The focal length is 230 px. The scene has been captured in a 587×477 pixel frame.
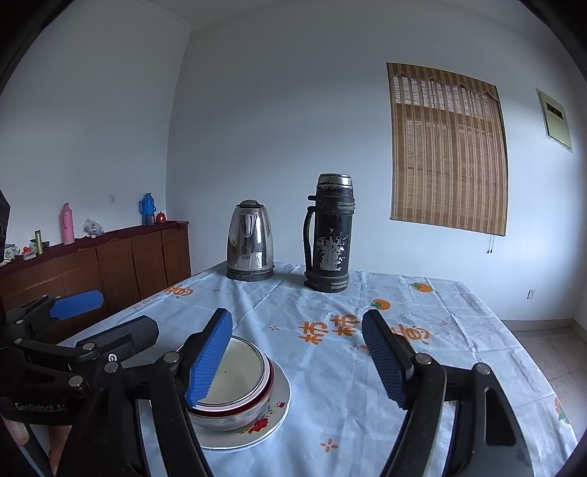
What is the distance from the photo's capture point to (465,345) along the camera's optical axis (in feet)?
1.14

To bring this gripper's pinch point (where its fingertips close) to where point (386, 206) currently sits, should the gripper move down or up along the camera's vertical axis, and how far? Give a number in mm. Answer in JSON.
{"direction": "up", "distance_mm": 418}

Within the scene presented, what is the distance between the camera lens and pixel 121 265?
62.82 inches

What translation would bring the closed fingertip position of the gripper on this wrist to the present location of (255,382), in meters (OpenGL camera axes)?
(-0.042, -0.096, -0.071)

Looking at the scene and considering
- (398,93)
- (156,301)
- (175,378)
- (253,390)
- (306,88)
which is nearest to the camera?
(175,378)

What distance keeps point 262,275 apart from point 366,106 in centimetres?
172.6

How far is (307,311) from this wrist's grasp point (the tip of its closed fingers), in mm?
404

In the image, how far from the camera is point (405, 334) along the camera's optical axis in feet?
1.36

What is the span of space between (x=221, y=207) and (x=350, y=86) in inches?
68.77

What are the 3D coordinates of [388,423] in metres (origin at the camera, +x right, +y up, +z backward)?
(0.120, -0.221, -0.211)

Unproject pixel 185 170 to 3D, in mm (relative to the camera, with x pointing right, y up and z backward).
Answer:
(-1296, 963, -2303)

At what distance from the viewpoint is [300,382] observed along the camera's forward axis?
0.30 m

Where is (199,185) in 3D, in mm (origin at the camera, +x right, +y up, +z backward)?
(-1075, 748, -2270)

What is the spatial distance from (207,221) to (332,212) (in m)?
2.05

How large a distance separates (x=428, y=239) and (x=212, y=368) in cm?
195.9

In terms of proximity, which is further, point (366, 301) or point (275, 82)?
point (275, 82)

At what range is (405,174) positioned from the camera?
1.65m

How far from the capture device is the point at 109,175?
5.460 ft

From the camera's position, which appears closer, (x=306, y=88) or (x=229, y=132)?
(x=306, y=88)

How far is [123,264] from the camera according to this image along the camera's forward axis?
1621 millimetres

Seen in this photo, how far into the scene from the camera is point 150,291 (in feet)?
6.42

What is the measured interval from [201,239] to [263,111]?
1530mm

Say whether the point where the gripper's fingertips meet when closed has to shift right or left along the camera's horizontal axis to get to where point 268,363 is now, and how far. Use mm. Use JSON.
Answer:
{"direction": "left", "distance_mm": 31}

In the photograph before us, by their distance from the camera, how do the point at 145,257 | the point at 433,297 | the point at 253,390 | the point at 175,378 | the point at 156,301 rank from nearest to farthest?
1. the point at 175,378
2. the point at 253,390
3. the point at 156,301
4. the point at 433,297
5. the point at 145,257

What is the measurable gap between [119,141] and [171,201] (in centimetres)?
104.5

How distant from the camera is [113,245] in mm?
1496

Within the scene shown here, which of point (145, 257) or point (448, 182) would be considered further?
point (145, 257)
